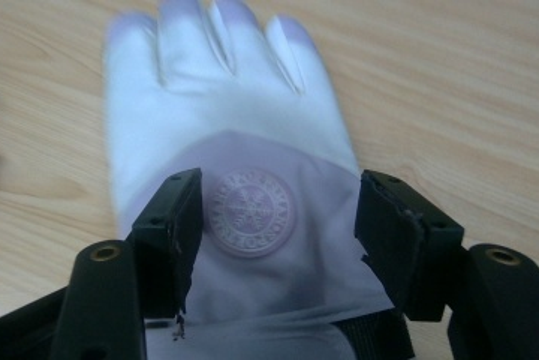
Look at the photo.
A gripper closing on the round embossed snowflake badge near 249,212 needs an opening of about twenty-four millimetres.
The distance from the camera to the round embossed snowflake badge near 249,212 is ninety-three millimetres.
